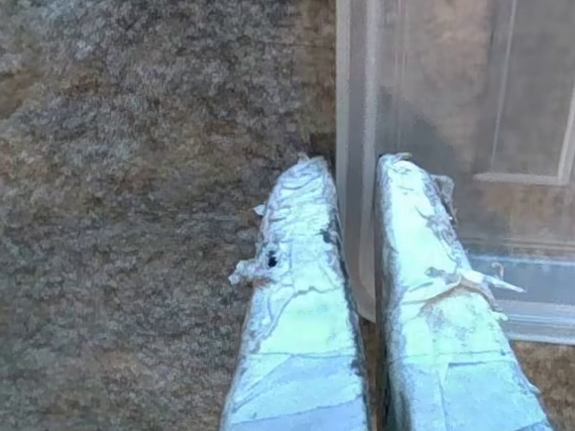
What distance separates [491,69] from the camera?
0.108 m

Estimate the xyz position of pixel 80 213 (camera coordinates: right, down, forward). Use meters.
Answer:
(-0.037, 0.000, 0.117)

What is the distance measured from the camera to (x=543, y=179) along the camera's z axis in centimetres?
11.5

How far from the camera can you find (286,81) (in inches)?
3.96

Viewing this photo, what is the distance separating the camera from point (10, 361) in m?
0.136

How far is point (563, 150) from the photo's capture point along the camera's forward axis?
0.369 feet

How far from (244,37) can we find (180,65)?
11 millimetres

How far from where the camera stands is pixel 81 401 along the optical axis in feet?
0.458

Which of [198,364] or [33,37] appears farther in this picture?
[198,364]

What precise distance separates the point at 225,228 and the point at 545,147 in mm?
59

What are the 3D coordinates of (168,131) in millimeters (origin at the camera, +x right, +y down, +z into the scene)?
(-20, -14, 107)

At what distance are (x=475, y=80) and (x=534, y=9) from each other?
0.048ft

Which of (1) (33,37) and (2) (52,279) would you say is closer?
(1) (33,37)

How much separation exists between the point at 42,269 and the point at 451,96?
0.083m

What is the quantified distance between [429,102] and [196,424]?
0.273 feet

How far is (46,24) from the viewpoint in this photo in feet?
0.330

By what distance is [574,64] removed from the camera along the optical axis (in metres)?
0.106

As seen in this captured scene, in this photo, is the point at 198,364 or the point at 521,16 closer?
the point at 521,16

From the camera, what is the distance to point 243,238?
11.6cm

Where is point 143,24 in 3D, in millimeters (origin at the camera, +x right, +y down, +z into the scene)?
(-22, -29, 99)
